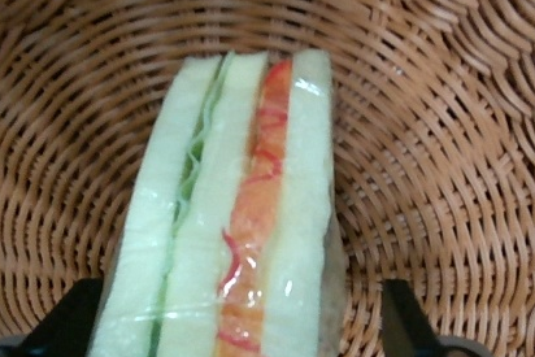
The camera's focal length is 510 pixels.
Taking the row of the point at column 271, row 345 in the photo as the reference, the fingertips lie above it.
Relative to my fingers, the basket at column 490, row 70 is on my right.
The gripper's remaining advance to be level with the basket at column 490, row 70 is 7mm.
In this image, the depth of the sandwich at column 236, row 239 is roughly 116mm.
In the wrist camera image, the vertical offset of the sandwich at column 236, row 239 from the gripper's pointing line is 34mm up.
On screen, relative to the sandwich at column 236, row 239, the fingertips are lower.
